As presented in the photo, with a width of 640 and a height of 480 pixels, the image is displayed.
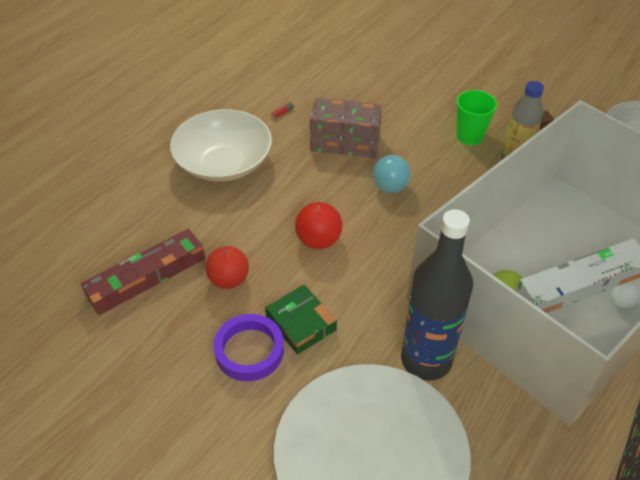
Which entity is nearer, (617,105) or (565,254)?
(565,254)

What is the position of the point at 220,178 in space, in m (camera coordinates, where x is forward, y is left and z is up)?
(1.235, 0.172, 0.106)

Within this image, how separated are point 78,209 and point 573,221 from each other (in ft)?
2.801

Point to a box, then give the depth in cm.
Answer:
[345,127], 128.6 cm

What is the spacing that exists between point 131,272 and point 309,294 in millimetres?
279

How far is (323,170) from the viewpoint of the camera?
1309mm

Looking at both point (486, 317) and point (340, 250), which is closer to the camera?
point (486, 317)

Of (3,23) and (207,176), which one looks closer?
(207,176)

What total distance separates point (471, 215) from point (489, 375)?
245mm

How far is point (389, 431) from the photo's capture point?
96.9cm

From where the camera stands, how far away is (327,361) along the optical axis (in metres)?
1.045

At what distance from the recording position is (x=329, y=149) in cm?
133.2

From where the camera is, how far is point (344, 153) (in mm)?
1333

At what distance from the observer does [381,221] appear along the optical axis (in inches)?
48.28

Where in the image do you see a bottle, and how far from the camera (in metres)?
[438,303], 0.885 metres

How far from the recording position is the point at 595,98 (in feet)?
4.744

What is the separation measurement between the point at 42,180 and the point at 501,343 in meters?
0.848

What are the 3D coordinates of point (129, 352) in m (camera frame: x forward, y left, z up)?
(1.056, 0.281, -0.166)

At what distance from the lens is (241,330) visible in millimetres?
1078
